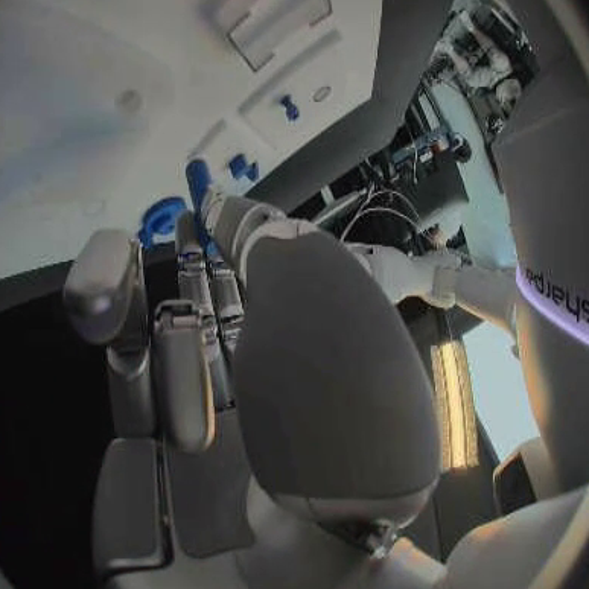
Where along the depth axis is the spot at <253, 82>, counting from the camera? Answer in m. Leave out the unit.
0.136
which is deeper the spot at <244, 160> or the spot at <321, 122>
spot at <321, 122>
Give the range difference of the spot at <139, 235> relative to the spot at <204, 143>. Answer in m. Leave out the unit.
0.050
